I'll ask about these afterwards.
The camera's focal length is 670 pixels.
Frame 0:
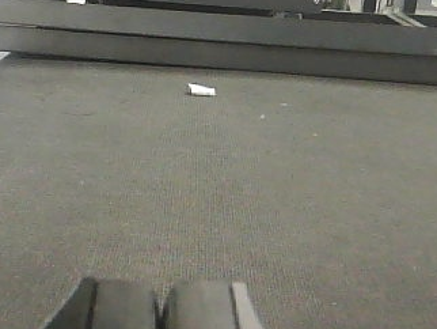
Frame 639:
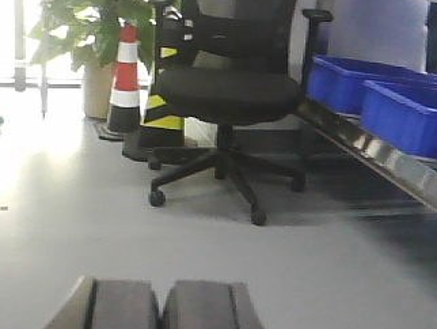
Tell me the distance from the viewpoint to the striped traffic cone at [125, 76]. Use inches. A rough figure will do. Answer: about 120 in
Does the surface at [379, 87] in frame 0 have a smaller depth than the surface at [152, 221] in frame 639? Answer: yes
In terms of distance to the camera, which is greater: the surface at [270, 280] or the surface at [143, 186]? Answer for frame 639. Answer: the surface at [143, 186]
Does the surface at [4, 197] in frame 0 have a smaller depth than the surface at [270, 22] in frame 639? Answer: yes
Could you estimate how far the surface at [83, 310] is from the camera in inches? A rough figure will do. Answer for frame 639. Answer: about 4 in
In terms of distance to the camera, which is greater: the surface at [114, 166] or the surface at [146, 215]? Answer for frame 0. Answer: the surface at [114, 166]
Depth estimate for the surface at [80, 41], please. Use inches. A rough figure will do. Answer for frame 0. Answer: about 38 in
